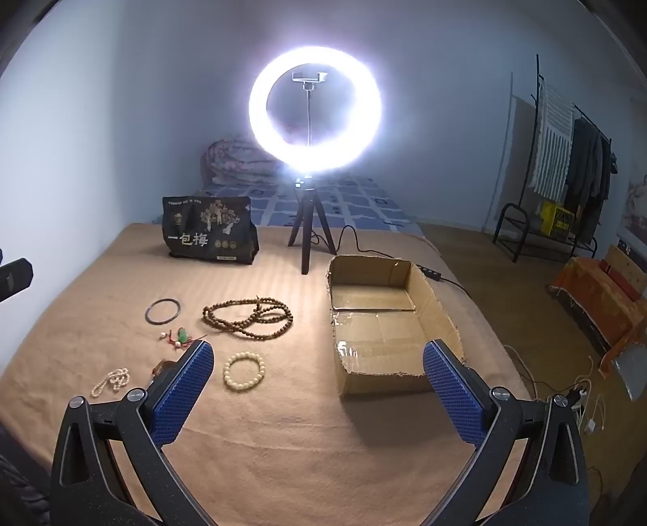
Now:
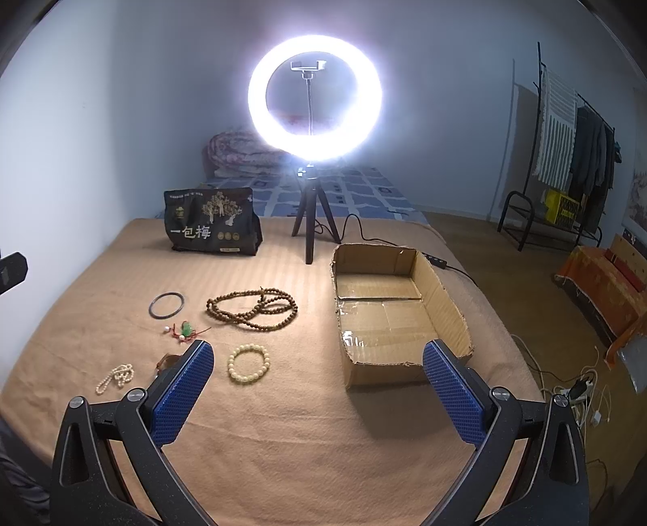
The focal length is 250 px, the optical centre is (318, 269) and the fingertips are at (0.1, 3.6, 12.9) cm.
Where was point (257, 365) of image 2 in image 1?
[252, 373]
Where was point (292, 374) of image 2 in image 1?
[287, 382]
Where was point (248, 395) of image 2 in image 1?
[243, 403]
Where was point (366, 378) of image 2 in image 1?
[360, 387]
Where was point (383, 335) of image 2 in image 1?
[377, 345]
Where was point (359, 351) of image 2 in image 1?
[353, 361]
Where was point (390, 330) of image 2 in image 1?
[383, 341]
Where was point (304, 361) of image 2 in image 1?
[299, 370]
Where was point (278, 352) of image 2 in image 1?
[273, 361]
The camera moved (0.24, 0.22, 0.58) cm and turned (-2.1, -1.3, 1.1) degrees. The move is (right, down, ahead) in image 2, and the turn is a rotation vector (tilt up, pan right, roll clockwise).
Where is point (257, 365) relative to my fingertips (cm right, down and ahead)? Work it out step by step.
Match in image 1: (252, 373)
Lens distortion: small
Without the rotation = (252, 373) rotated by (2.1, 1.3, -1.1) degrees = (261, 363)
Disparity in x = 261 - 257 = 4 px, too small to triangulate
Estimated depth: about 30.5 cm
Right of the camera: about -8.0 cm
Down from the camera: about 12.8 cm
Offset = (right, down, depth) - fingertips = (-8.0, 12.8, 30.5) - (0.1, 3.6, 12.9) = (-8.1, 9.2, 17.6) cm
Would closing now pinch that exact spot? no
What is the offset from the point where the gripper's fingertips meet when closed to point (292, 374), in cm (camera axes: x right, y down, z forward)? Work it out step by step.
Match in image 1: (287, 382)
Lens distortion: small
Without the rotation = (287, 382) rotated by (2.1, 1.3, -1.1) degrees = (295, 371)
Disparity in x = 295 - 292 = 3 px, too small to triangulate
Estimated depth: about 29.8 cm
Right of the camera: about -3.3 cm
Down from the camera: about 13.4 cm
Offset = (right, down, depth) - fingertips = (-3.3, 13.4, 29.8) - (0.1, 3.6, 12.9) = (-3.4, 9.8, 16.9) cm
Would closing now pinch that exact spot? no
